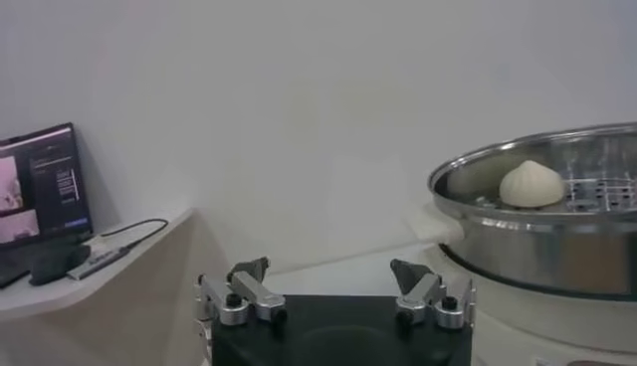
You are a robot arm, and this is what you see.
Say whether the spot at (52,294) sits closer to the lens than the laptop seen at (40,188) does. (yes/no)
yes
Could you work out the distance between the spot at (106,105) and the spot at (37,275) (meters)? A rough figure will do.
0.39m
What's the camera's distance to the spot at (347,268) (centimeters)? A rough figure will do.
69cm
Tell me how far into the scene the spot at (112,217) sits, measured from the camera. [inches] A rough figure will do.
30in
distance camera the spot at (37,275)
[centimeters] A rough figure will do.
48cm
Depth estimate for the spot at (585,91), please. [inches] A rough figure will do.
23in
